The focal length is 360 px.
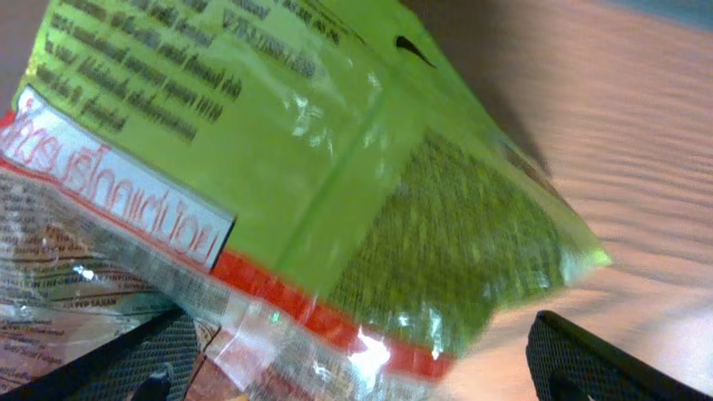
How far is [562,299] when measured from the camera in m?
0.15

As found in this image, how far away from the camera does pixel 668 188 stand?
0.15m

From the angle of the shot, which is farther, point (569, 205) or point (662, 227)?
point (662, 227)

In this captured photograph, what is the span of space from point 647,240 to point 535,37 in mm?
105

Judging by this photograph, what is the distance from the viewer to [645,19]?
4.63 inches

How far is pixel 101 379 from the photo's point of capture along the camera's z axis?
0.06m

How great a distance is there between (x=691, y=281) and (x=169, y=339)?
218mm

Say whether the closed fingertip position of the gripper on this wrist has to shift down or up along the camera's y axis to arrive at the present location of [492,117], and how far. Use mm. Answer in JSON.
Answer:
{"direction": "up", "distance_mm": 60}

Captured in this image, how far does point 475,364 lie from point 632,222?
3.39 inches

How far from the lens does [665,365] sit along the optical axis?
185mm

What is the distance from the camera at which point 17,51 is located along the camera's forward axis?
0.251ft

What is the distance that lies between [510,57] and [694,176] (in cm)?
10.5

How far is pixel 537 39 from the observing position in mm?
109

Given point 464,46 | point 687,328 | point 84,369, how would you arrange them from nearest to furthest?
point 84,369 → point 464,46 → point 687,328

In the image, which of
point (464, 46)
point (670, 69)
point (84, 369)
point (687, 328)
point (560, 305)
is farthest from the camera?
point (687, 328)

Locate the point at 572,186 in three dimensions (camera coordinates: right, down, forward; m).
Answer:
(0.078, -0.005, 0.131)

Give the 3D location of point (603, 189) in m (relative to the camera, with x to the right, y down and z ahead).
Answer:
(0.092, -0.004, 0.136)

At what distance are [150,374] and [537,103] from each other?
0.425 feet

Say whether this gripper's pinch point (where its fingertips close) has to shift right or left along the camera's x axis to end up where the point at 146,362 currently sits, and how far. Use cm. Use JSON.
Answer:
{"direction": "left", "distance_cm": 4.3}

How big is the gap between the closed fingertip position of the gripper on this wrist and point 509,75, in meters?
0.09

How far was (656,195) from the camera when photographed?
0.14 meters

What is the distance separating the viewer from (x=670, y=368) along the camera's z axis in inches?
7.35

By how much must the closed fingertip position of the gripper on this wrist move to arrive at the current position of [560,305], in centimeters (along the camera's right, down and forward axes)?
(8.5, 0.9, 5.3)

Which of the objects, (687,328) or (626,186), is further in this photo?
(687,328)

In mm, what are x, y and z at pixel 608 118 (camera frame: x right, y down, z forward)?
(88, -29, 126)

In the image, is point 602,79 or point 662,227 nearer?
point 602,79
